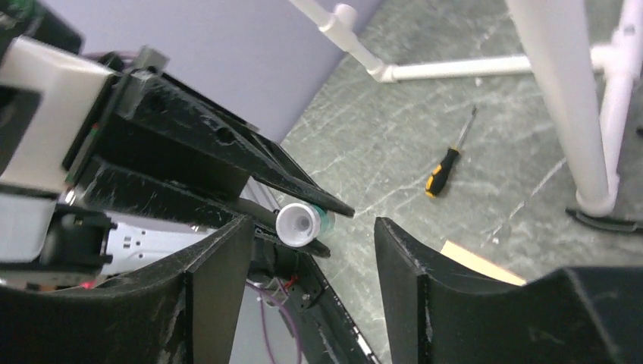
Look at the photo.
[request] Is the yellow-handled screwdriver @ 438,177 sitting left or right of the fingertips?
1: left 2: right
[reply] 2
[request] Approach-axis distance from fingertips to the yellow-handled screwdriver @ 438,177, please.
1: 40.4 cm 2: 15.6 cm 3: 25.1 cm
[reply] 3
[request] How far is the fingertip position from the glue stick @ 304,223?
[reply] 1.6 cm
